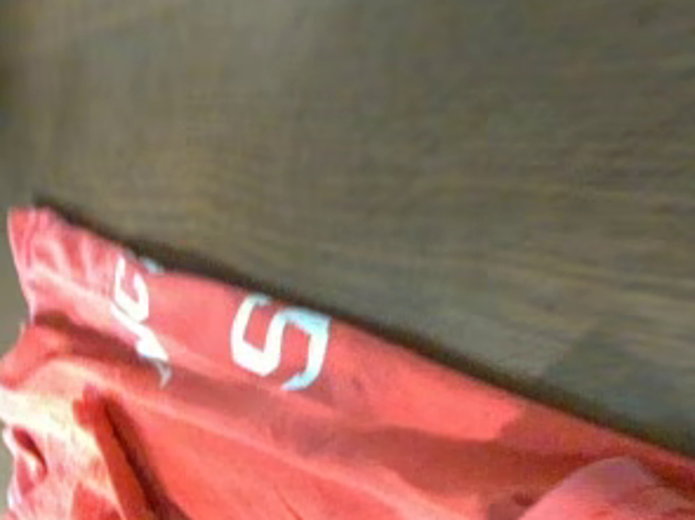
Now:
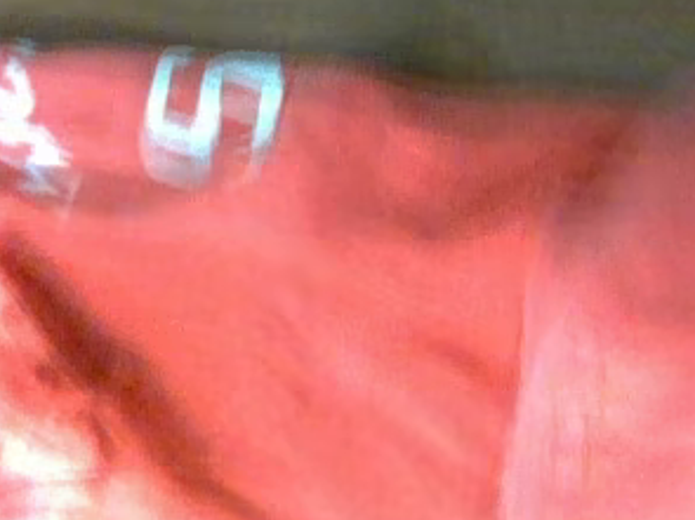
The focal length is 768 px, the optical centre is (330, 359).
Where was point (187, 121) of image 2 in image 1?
[257, 349]
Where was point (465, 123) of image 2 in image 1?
[449, 397]
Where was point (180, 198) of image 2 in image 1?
[243, 405]
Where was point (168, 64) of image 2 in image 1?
[250, 305]
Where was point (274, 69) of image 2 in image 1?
[324, 327]
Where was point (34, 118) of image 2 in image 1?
[146, 320]
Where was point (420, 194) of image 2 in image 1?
[413, 442]
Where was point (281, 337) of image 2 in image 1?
out of view
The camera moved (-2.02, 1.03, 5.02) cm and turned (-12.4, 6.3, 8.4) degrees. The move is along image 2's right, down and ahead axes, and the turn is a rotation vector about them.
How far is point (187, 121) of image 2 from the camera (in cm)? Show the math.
Match in image 1: (257, 349)
Lens distortion: small
With the camera's turn undone = (257, 349) rotated by (12.4, -6.3, -8.4) degrees = (154, 196)
Shift in y = 196 - 121 = 75 px
Pixels from centre = 196 - 359 = -163 px
Depth = (focal length * move down - pixels from centre * move ahead) / shift = (768 * 1.03 - (-163) * 5.02) / 75 = (791.04 - (-818.26)) / 75 = 1609.3 / 75 = 21.5 cm
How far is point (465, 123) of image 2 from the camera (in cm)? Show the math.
Match in image 1: (449, 397)
Lens distortion: small
With the camera's turn undone = (449, 397) rotated by (12.4, -6.3, -8.4) degrees = (357, 219)
Shift in x = 357 - 465 = -108 px
Pixels from centre = 357 - 330 = 27 px
Depth = (focal length * move right - pixels from centre * move ahead) / shift = (768 * (-2.02) - 27 * 5.02) / (-108) = (-1551.36 - 135.54) / (-108) = -1686.9 / (-108) = 15.6 cm
